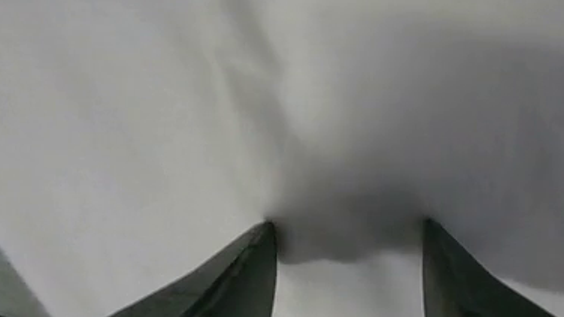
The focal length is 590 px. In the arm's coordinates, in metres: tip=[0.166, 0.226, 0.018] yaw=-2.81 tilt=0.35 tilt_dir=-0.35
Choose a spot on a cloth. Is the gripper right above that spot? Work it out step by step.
Cloth: pixel (539, 29)
Spot straight below the gripper: (351, 230)
Error right in the picture ≈ 0.037 m
Error up in the picture ≈ 0.059 m
Picture right, in the arm's axes = (cos(yaw), sin(yaw)) = (cos(-2.81), sin(-2.81)) = (-0.946, -0.326)
Picture up, in the arm's axes = (-sin(yaw), cos(yaw)) = (0.326, -0.946)
Move = error right · picture right + error up · picture up = 0.037 · (-0.946, -0.326) + 0.059 · (0.326, -0.946) = (-0.016, -0.068) m
Target = tip + move = (0.166, 0.226) + (-0.016, -0.068) = (0.150, 0.158) m
Distance to move = √((-0.016)² + (-0.068)²) = 0.070 m
Lined up (within 0.02 m)? 0.070 ≥ 0.02, so no
